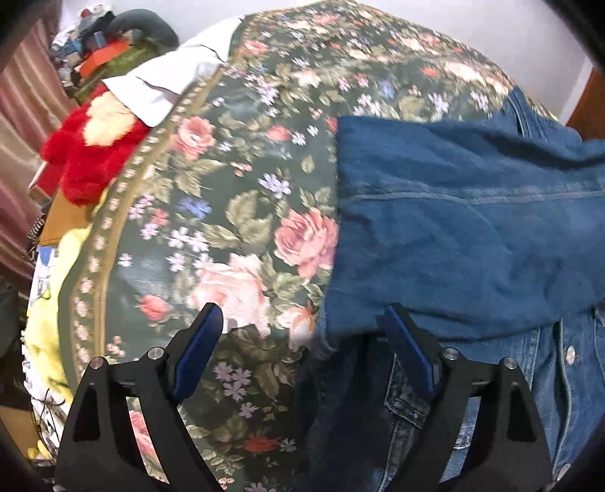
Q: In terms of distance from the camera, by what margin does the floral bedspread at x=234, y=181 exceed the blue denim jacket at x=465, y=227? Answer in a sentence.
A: Seen from the camera, the floral bedspread at x=234, y=181 lies further off than the blue denim jacket at x=465, y=227 by about 5.4 cm.
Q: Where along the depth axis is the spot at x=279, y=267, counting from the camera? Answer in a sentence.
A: The estimated depth of the spot at x=279, y=267 from the camera is 17.3 cm.
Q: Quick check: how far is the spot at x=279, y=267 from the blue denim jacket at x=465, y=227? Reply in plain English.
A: Straight-line distance, the spot at x=279, y=267 to the blue denim jacket at x=465, y=227: 14.1 cm.
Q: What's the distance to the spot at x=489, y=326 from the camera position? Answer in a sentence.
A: From the lens, the spot at x=489, y=326 is about 11.2 cm away.
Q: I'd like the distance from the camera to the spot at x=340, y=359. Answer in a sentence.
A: The spot at x=340, y=359 is at a depth of 13.8 cm.
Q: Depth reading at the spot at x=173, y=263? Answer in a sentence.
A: Along the camera's viewing axis, the spot at x=173, y=263 is 14.3 cm out.
